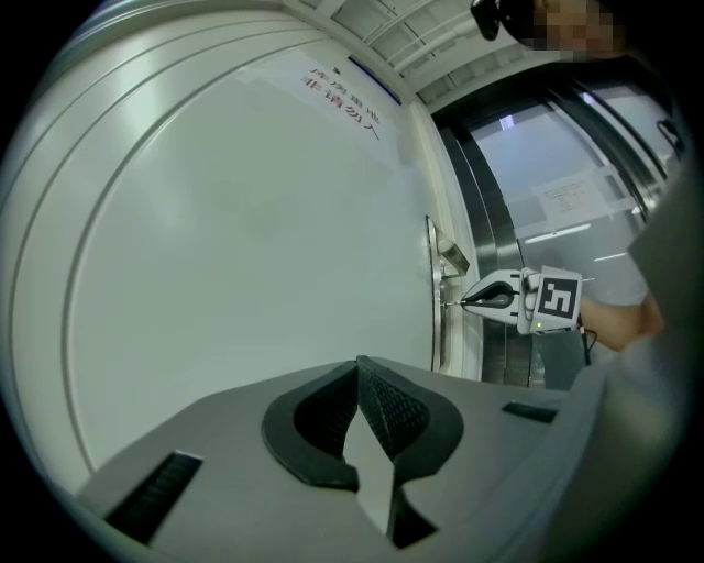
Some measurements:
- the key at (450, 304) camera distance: 33.2 cm
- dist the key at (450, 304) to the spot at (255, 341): 36.2 cm
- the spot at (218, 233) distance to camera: 9.8 cm
